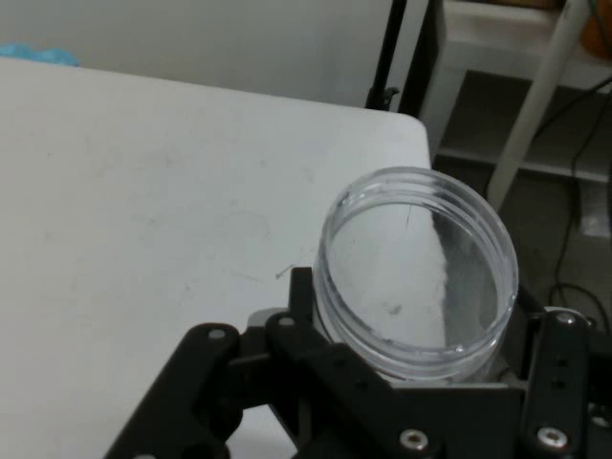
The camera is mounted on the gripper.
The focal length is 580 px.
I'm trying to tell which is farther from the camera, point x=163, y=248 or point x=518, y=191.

point x=518, y=191

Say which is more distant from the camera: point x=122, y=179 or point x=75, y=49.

point x=75, y=49

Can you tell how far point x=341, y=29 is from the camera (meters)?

roughly 0.989 m

